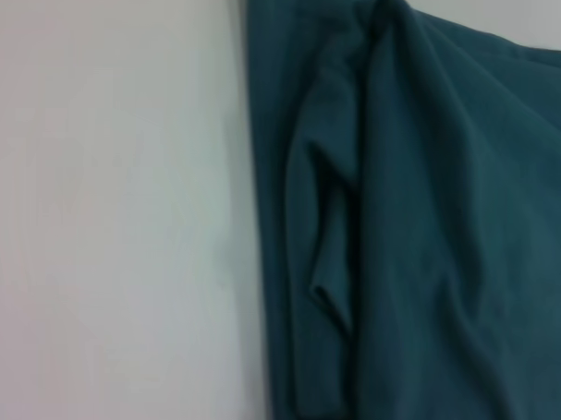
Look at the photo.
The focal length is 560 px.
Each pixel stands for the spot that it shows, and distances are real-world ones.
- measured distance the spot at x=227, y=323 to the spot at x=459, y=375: 3.7 inches.
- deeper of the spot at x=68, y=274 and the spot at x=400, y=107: The spot at x=400, y=107.
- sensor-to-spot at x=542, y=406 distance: 9.4 inches.
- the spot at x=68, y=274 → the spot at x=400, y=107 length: 5.9 inches.
